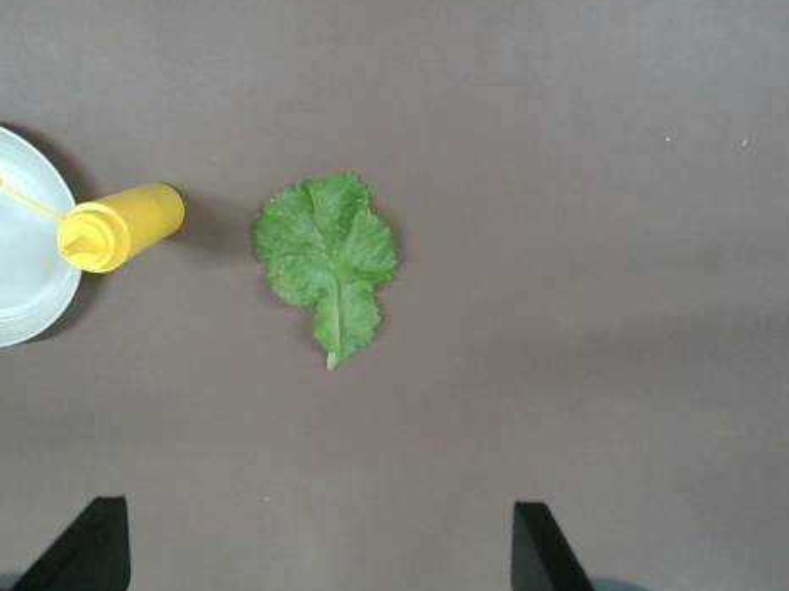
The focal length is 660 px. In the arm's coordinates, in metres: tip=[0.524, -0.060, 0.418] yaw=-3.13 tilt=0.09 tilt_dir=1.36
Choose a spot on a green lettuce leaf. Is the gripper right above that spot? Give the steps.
Green lettuce leaf: at (325, 249)
Spot straight below the gripper: (361, 254)
Error right in the image ~ -0.030 m
Error up in the image ~ 0.003 m
Image right, in the arm's axes = (cos(yaw), sin(yaw)) = (cos(-3.13), sin(-3.13)) = (-1.000, -0.012)
Image up, in the arm's axes = (-sin(yaw), cos(yaw)) = (0.012, -1.000)
Move = error right * image right + error up * image up = -0.030 * (-1.000, -0.012) + 0.003 * (0.012, -1.000) = (0.030, -0.003) m
Goal = tip + move = (0.524, -0.060) + (0.030, -0.003) = (0.554, -0.063) m
Distance to move = sqrt(0.030**2 + (-0.003)**2) = 0.030 m
Lined up (within 0.02 m)? 0.030 >= 0.02, so no
